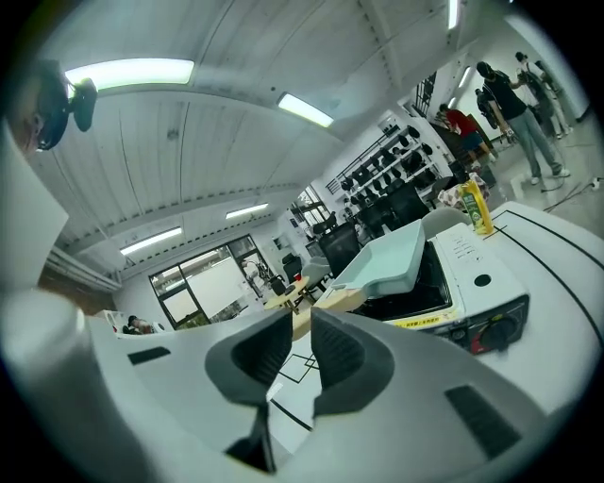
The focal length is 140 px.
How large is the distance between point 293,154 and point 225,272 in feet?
11.850

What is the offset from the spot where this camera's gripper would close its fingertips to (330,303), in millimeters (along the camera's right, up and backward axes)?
(43, -25, -61)

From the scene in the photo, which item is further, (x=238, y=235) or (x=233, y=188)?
(x=238, y=235)

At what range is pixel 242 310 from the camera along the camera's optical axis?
11.898ft

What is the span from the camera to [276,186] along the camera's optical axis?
3689mm

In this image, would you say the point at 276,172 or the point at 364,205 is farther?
the point at 276,172

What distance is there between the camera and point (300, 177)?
406.0 cm

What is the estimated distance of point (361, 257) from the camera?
34.4 centimetres

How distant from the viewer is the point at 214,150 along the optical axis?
1634 mm

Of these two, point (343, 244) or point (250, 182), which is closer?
point (343, 244)

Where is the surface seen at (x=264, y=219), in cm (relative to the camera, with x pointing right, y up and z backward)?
(-128.2, 75.1, -481.0)

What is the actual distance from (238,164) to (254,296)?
3.091 m

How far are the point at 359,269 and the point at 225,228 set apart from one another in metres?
4.506

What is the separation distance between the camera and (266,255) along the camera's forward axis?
4.409 meters

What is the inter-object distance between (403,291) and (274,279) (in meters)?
1.490

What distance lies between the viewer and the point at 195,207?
2.194m

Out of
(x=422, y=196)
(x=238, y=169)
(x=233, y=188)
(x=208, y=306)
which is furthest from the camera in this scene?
(x=208, y=306)

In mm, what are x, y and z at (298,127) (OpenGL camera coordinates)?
(-53, 1989, -2114)

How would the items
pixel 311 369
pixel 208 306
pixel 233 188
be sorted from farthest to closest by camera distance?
1. pixel 208 306
2. pixel 233 188
3. pixel 311 369

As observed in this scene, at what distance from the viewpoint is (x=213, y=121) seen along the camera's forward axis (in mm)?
1232

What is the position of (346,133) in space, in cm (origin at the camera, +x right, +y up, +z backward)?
(112.5, 268.6, -297.1)

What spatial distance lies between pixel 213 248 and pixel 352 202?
3948 millimetres

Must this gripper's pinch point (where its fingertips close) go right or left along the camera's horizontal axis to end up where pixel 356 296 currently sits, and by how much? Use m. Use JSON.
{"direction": "right", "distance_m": 0.081}

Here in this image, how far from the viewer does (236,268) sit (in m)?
4.033

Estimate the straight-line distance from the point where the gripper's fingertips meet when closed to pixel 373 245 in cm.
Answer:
33.0

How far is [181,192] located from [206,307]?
115.44 inches

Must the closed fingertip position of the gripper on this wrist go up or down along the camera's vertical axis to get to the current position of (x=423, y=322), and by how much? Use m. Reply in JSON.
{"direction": "down", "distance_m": 0.042}
